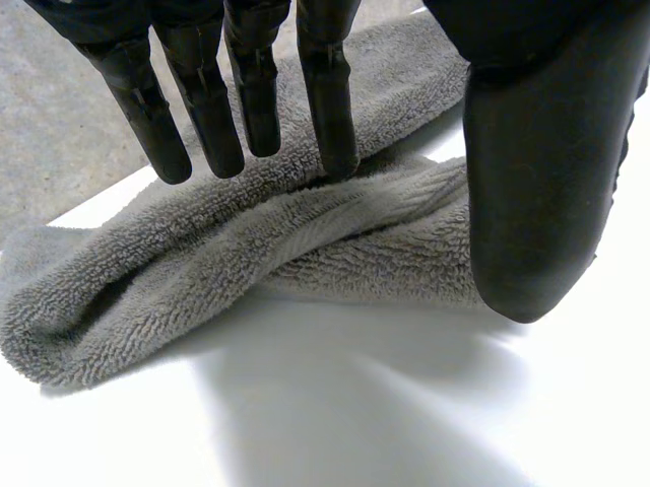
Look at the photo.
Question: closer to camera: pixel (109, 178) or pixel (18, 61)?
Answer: Pixel (18, 61).

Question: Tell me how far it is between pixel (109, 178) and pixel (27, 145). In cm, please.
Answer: 10.2 cm.

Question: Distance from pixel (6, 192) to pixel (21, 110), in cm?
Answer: 10.8 cm.

